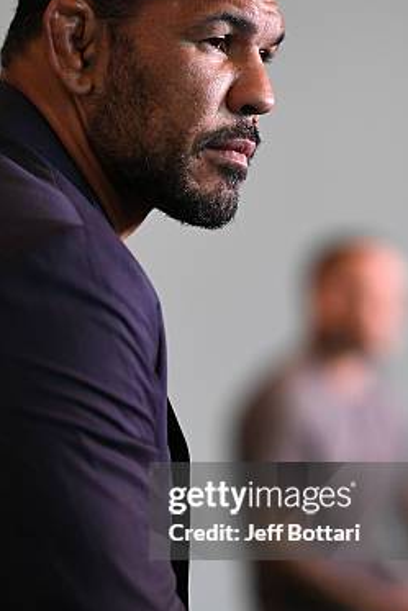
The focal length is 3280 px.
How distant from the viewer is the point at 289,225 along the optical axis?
8.68 m

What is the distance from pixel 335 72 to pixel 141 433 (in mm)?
6823

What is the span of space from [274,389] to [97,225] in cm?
478

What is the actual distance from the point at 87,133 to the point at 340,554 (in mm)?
4292

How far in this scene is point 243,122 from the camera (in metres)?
2.33

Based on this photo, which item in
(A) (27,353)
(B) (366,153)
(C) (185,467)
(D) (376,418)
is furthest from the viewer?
(B) (366,153)

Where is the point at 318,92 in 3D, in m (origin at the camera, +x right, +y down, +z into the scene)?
(0.31, -0.57, 8.77)

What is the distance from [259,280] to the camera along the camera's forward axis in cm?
868

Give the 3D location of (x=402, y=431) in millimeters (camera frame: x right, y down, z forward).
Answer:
(432, 275, 7137)

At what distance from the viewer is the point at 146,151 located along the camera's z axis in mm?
2334

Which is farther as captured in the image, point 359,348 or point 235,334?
point 235,334

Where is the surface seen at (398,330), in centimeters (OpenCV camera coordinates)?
(46, 6, 773)

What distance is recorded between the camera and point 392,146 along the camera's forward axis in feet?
28.5

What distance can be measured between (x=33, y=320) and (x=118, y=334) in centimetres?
7

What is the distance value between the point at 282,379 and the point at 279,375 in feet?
0.15

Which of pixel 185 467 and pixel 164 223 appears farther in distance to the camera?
pixel 164 223

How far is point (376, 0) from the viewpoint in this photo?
8.81 metres

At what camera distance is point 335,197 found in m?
8.67

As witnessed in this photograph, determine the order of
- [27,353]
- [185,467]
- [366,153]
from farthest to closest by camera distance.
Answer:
[366,153]
[185,467]
[27,353]

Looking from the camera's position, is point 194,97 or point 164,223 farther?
point 164,223

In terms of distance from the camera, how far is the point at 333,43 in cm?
883

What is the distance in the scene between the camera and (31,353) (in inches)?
75.6

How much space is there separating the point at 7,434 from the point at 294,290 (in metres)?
6.74
